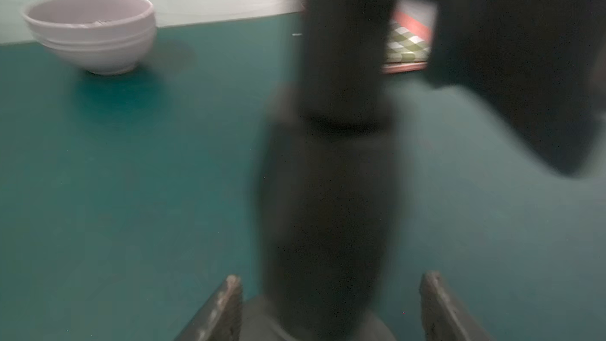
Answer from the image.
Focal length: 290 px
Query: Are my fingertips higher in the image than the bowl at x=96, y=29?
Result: no
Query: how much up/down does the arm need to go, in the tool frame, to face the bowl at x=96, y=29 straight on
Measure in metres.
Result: up: 0.040 m
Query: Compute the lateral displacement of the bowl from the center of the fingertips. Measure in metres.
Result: left: 0.239 m
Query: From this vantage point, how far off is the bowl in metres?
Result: 0.298 m
